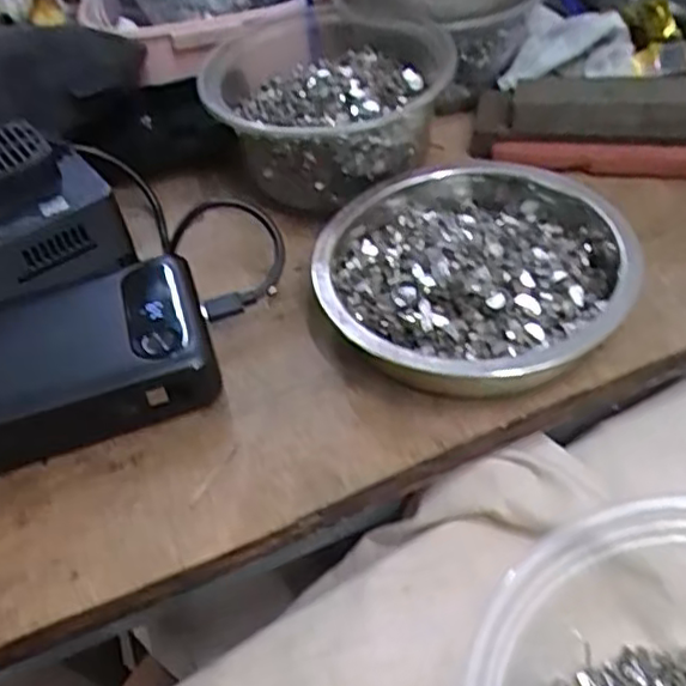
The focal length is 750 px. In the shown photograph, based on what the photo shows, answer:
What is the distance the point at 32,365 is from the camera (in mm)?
281

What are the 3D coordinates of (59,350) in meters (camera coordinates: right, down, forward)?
(-0.108, 0.003, 0.286)

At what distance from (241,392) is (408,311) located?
0.073 metres

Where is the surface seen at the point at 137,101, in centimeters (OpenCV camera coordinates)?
(-11.1, -13.1, 40.6)

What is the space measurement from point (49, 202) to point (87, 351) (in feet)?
0.272

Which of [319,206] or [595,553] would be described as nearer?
[595,553]

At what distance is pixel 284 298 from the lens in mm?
329

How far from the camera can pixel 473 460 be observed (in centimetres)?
27.9

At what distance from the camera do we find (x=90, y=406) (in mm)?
271

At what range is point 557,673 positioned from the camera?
0.232 metres

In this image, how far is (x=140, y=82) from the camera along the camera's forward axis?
1.358 ft

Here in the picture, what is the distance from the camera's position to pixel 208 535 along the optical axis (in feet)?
0.826

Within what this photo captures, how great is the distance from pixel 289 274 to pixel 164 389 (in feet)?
0.291

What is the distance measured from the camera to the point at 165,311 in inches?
11.57

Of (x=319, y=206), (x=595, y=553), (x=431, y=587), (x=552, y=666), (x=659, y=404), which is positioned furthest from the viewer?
(x=319, y=206)

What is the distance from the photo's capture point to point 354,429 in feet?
0.904

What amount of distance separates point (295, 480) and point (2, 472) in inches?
4.36

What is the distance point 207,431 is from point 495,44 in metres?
0.244

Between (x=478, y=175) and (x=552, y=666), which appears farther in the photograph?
(x=478, y=175)

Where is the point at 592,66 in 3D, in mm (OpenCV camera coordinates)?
(122, -135, 366)

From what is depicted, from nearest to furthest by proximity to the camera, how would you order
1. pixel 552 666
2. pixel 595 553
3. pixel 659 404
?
pixel 595 553, pixel 552 666, pixel 659 404

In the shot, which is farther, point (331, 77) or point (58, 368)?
point (331, 77)

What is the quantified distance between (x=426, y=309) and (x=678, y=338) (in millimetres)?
100
